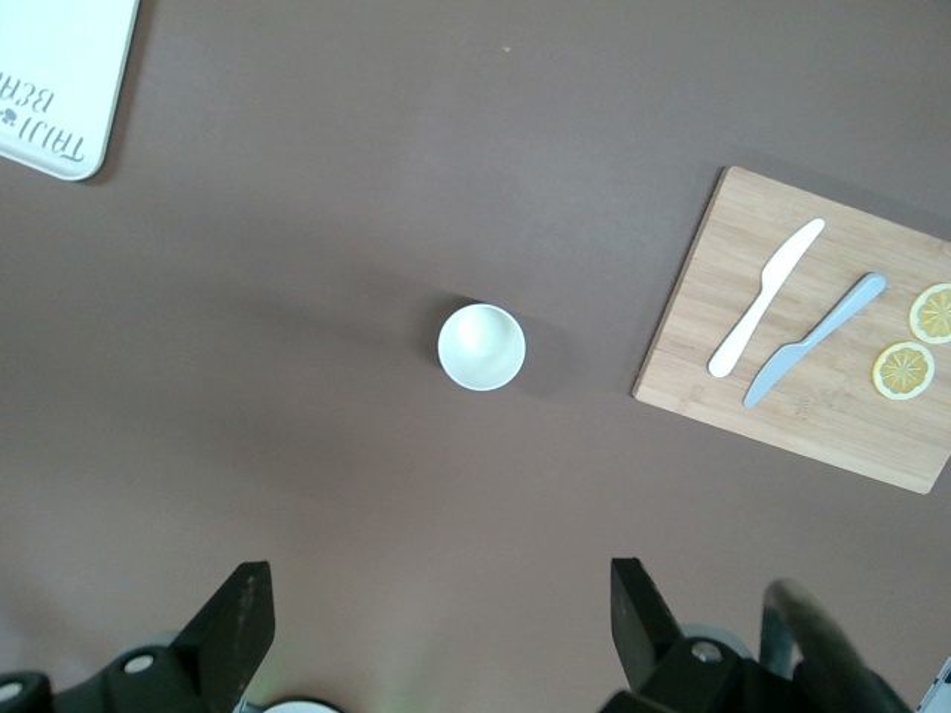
Moving straight along its axis, the tool tip reaches the level of the cup after 420 mm.
For the TCP to aim directly at the cup, the required in-plane correction is 16 mm right and 29 mm up.
